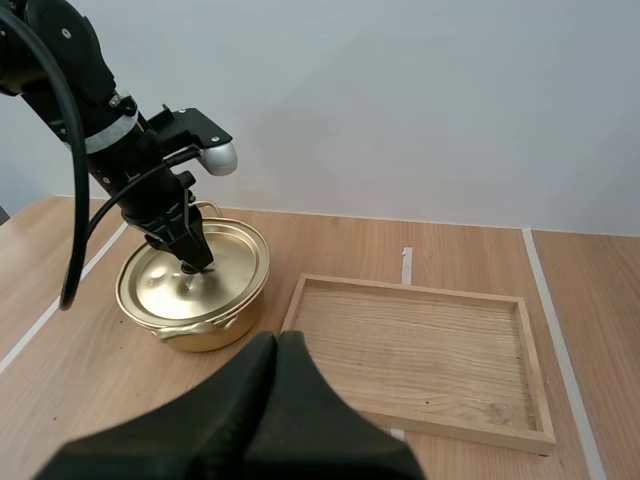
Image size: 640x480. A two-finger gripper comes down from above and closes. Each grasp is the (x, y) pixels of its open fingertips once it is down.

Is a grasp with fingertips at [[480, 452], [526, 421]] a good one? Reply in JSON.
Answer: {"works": false, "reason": "off_balance"}

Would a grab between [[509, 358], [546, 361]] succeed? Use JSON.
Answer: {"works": true}

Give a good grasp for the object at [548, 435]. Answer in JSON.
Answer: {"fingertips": [[395, 435], [398, 401]]}

